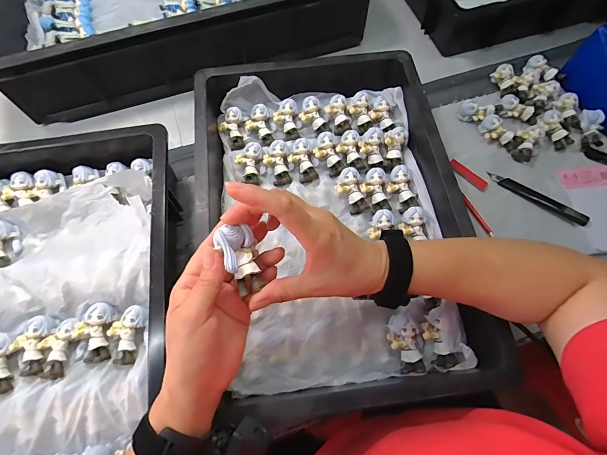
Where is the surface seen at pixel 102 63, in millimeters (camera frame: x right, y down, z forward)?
(-293, -240, 484)

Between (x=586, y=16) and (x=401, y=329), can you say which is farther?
(x=586, y=16)

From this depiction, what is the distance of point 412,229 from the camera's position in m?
0.418

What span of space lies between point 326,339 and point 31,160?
44.4 centimetres

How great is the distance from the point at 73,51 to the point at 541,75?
688mm

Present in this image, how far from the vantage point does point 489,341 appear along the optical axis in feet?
1.074

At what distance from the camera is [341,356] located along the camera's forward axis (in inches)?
14.62

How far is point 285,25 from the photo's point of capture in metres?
0.514

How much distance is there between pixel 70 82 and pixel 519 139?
2.193 feet

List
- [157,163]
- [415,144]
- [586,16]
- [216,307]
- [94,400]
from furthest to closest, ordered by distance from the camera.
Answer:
[586,16], [415,144], [157,163], [94,400], [216,307]

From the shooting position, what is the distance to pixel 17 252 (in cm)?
42.7

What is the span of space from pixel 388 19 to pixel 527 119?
13.10 inches

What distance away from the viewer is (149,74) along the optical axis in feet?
1.697

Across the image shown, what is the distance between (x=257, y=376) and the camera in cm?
36.7

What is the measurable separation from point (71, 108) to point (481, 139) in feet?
2.113

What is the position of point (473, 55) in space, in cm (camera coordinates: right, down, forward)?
(29.7, -30.1, 58.1)

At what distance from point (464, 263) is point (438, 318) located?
0.099m

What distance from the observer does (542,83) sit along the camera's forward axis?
514 millimetres

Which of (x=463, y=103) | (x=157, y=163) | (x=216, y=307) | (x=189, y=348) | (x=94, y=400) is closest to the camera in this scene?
(x=189, y=348)

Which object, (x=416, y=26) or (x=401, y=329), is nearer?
(x=401, y=329)

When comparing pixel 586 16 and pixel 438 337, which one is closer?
pixel 438 337

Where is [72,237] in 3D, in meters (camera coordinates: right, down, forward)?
(-0.295, 0.013, 0.424)

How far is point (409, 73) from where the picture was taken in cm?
47.0
